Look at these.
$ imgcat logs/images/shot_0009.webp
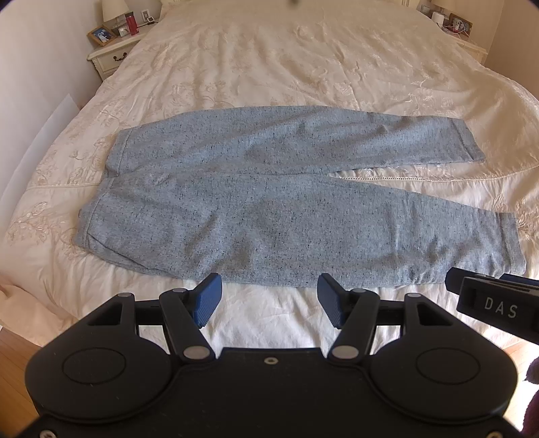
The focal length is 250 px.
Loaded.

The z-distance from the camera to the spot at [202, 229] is 0.404 m.
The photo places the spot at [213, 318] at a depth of 0.332 m.
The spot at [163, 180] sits 0.435 m from the camera.
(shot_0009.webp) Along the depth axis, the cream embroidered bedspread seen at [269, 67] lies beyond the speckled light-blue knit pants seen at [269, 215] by 0.245 m.
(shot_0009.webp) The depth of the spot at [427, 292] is 0.332 m.
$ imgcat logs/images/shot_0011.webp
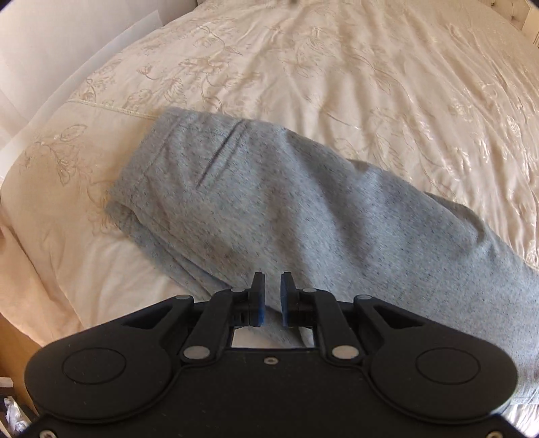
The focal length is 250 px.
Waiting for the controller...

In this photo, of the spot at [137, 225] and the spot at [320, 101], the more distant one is the spot at [320, 101].
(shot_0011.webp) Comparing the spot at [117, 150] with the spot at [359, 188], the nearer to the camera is the spot at [359, 188].
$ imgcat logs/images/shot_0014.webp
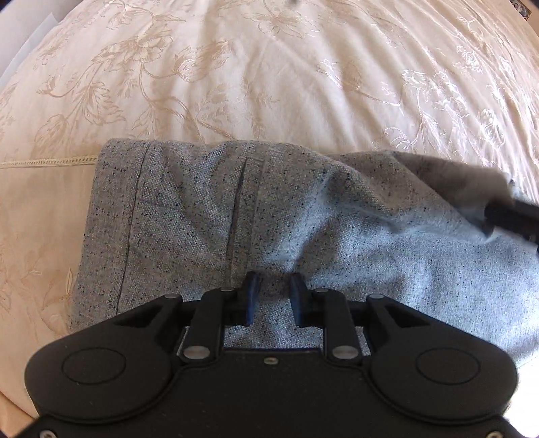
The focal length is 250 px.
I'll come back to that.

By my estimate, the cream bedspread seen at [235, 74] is 0.193 m from the camera.
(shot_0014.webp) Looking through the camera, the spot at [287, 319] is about 0.143 m away.
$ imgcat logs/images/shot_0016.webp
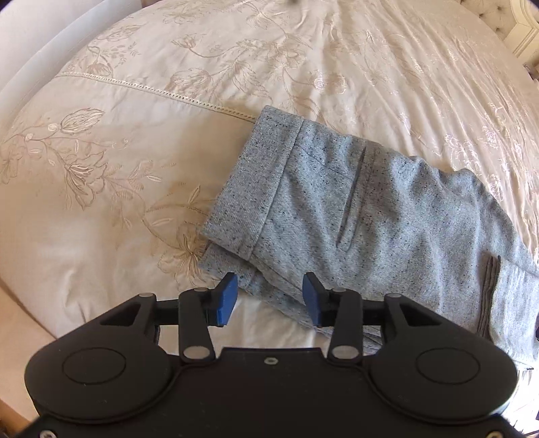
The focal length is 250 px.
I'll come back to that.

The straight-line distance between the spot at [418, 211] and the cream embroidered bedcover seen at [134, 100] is 0.340 m.
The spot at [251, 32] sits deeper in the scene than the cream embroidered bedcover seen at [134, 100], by 0.069 m.
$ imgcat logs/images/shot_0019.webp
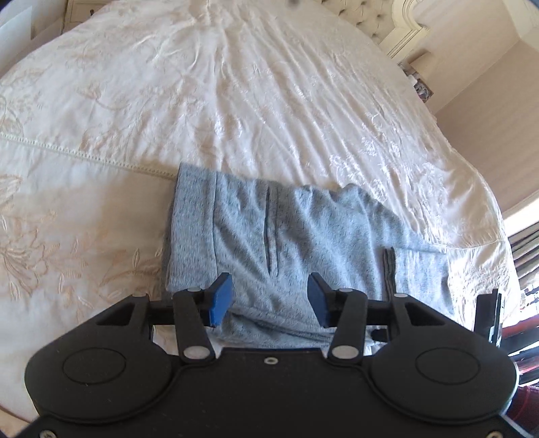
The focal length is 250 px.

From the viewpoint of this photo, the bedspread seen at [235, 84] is 0.409 m away.
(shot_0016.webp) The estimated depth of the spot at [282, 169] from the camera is 0.201 m.
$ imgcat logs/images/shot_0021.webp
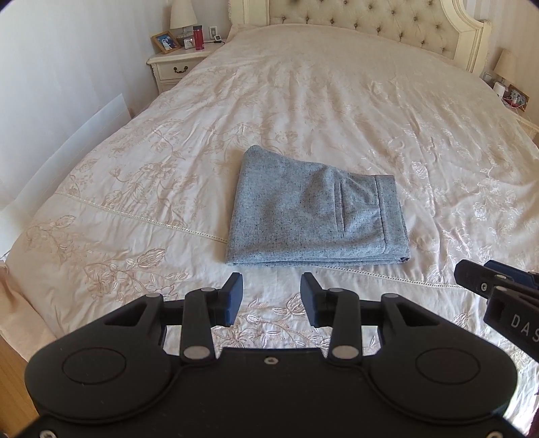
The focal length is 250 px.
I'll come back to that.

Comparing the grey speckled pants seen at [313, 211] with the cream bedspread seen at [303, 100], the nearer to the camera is the grey speckled pants.
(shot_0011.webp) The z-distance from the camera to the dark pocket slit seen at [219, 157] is 0.241 m.
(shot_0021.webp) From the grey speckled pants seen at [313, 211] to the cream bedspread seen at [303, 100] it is 0.481 m.
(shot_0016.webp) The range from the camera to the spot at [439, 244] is 0.239 m.
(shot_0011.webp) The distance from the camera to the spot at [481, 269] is 0.200 m.
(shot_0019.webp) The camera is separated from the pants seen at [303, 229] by 0.290 m.
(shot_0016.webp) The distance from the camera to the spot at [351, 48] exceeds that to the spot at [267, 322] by 0.150 m.
